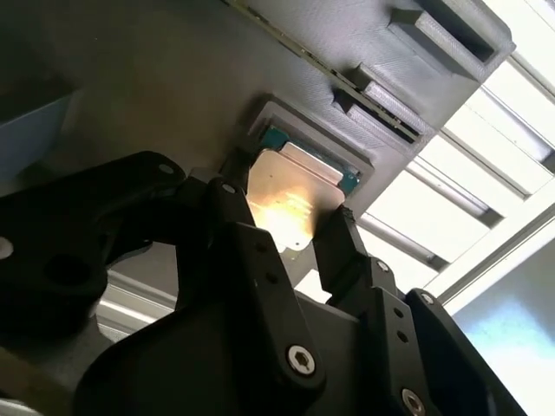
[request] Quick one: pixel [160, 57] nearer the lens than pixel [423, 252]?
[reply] yes
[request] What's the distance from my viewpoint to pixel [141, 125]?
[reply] approximately 153 mm
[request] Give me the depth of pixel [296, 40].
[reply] approximately 137 mm
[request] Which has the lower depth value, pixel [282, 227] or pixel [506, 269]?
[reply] pixel [282, 227]
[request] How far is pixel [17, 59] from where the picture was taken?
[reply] approximately 138 mm
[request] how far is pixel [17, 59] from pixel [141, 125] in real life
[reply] approximately 53 mm
